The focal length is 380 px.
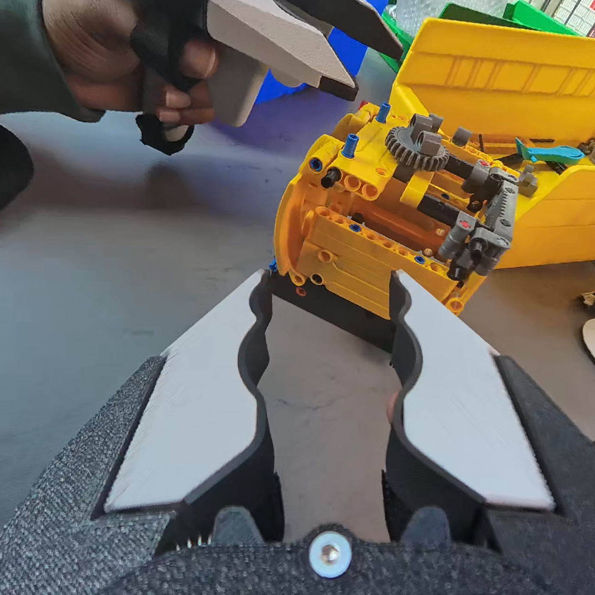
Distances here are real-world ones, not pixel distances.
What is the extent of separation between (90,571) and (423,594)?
4.6cm

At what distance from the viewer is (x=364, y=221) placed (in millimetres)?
182

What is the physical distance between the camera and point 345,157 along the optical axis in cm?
15.5

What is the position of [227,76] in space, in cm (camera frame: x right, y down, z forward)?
(-3.1, -10.4, 18.6)

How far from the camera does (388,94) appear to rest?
48.4 cm

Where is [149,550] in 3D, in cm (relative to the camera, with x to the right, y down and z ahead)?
(-2.1, 3.7, 5.7)

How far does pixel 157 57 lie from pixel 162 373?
0.161 metres

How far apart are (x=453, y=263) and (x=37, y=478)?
18.3cm

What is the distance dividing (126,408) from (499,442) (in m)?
0.075

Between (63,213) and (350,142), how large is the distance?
0.182 m

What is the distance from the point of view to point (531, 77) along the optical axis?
36.8 cm

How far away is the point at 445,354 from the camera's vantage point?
89mm

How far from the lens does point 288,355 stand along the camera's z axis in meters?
0.205

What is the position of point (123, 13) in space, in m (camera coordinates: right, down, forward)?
(-0.078, -0.131, 0.188)

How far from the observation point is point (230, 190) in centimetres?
28.8

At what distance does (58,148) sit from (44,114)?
0.043 metres

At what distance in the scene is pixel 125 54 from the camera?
0.215 meters

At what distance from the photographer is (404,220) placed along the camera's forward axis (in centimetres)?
17.9
